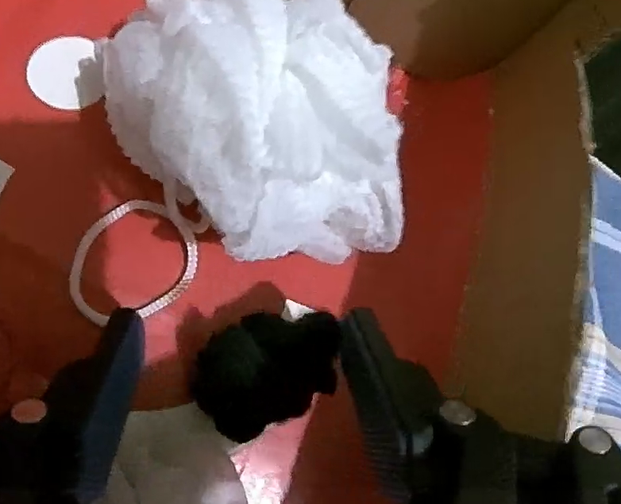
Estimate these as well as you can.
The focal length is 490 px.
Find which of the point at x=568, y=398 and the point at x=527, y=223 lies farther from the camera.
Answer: the point at x=527, y=223
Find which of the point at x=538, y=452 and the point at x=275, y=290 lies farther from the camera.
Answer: the point at x=275, y=290
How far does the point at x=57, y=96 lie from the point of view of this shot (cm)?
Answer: ~14.3 centimetres
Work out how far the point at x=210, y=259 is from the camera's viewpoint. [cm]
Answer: ~15.1 centimetres
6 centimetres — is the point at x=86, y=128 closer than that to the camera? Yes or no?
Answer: no
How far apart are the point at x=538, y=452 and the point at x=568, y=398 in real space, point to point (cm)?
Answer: ~1.9 centimetres
